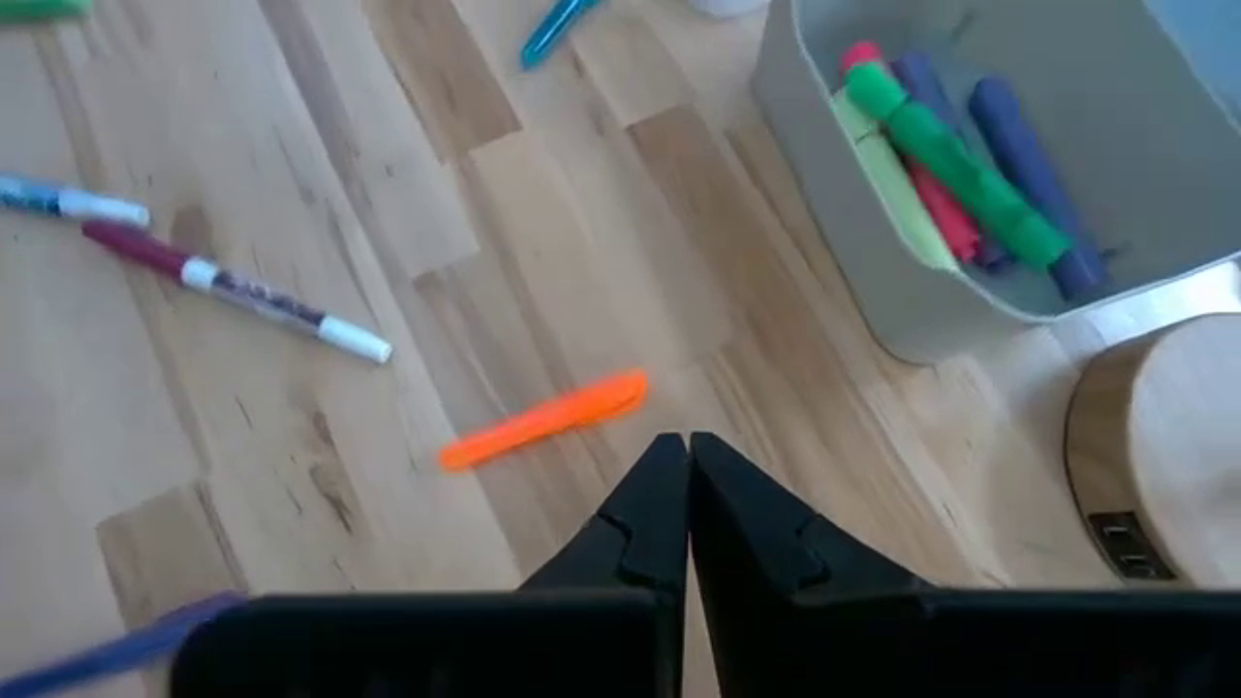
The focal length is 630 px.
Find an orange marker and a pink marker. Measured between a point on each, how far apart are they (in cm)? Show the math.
Orange marker: at (609, 398), depth ≈ 25.9 cm
Pink marker: at (123, 239), depth ≈ 25.9 cm
Offset in the image plane ≈ 21.2 cm
Depth offset = 25.9 - 25.9 = 0.0 cm
Distance = √(offset in the image plane² + depth offset²) = √(21.2² + 0.0²) = 21.2 cm
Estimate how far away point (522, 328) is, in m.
0.27
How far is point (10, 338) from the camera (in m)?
0.25
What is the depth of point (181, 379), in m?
0.25
